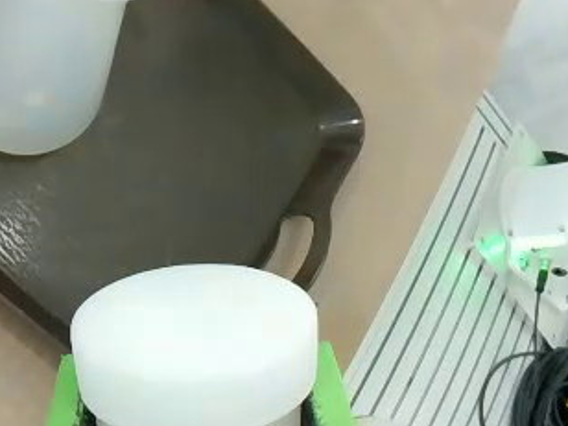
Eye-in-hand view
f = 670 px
1. Of point 535,155 and point 402,165, is the latter farther from the camera? Answer in JSON.
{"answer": false}
2. Of point 373,150 and point 358,404, which one is farther from the camera? Answer in JSON.
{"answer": "point 358,404"}
3. Please report the distance between the lens and point 48,56. Answer in cm. Answer in JSON.
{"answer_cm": 28.9}
4. What's the depth of point 163,76 in this frame? Answer in cm. Answer in JSON.
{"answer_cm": 44.4}
